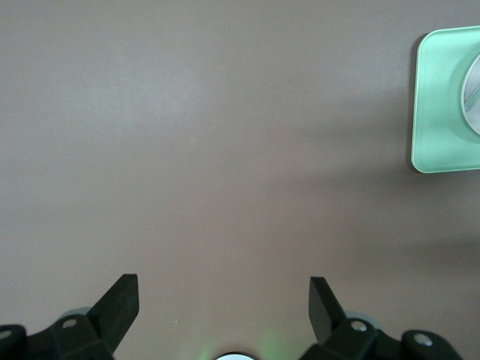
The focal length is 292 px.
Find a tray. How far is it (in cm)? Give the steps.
Location: (442, 112)
Edges: (444, 29), (444, 172)
Size in pixels = 172 - 29 = 143 px
Physical size ≈ 26.7 cm
Distance = focal length × physical size / size in pixels = 292 × 26.7 / 143 = 54.5 cm
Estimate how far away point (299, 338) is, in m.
0.688
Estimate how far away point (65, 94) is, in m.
0.565
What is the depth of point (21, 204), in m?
0.619
